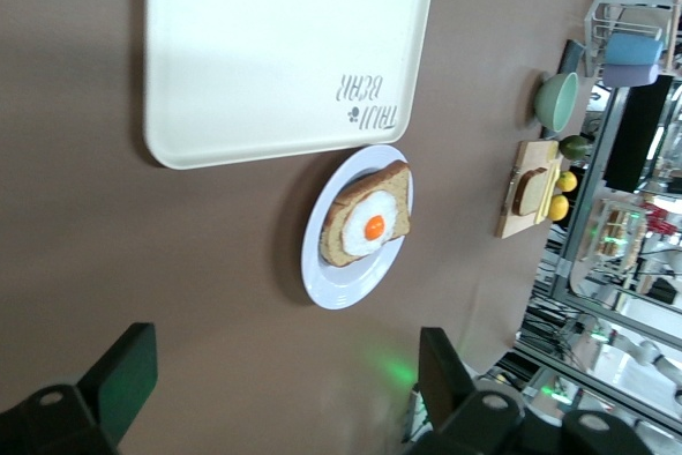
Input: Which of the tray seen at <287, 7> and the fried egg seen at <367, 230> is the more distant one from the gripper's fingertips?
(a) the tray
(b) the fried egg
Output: b
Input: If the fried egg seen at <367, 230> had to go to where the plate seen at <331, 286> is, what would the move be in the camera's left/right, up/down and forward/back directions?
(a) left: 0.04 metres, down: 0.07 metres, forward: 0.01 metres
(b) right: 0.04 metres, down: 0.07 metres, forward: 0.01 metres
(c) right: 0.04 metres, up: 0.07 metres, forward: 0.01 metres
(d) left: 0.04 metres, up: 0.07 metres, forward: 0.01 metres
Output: a
